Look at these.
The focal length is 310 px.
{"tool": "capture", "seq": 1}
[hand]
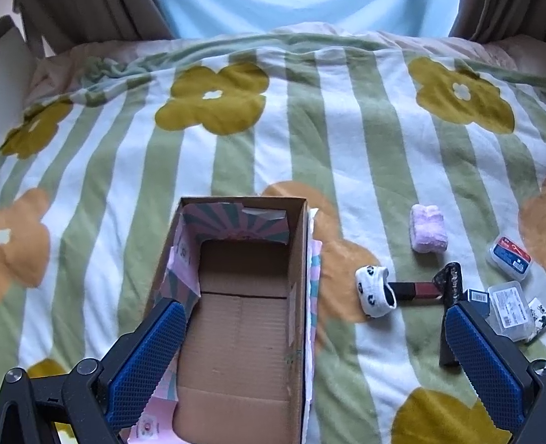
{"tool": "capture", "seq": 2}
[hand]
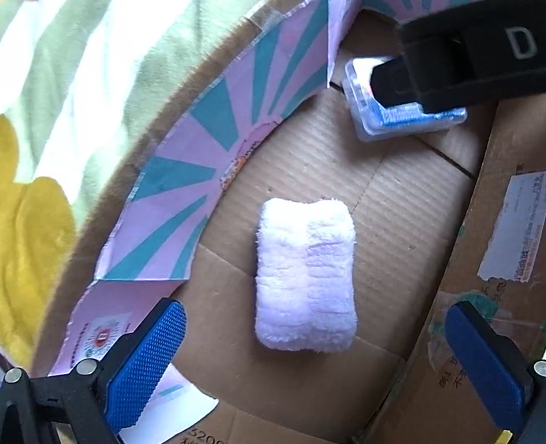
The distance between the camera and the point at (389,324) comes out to 19.2 cm.
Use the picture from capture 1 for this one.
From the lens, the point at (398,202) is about 50.1 cm away.
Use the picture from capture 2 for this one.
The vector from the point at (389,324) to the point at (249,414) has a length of 11.6 cm.
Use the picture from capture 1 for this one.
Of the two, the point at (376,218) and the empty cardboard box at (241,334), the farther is the point at (376,218).
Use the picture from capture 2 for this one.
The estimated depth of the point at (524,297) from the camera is 10.4 cm.
